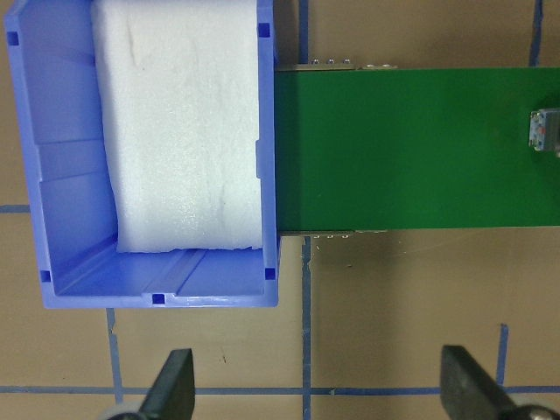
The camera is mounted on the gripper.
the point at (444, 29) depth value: 427mm.
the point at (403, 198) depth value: 390mm.
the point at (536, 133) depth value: 372mm.
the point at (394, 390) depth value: 512mm.
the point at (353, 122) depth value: 377mm.
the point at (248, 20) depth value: 395mm.
